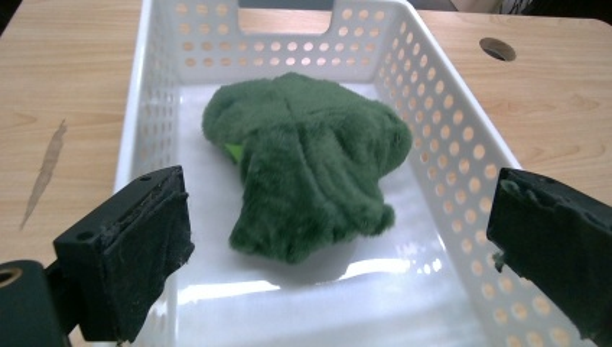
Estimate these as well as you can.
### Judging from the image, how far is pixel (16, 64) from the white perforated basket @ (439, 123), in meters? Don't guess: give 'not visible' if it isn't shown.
About 0.362 m

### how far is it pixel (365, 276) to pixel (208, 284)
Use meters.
About 0.103 m

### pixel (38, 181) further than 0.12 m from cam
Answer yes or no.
Yes

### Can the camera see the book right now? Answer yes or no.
No

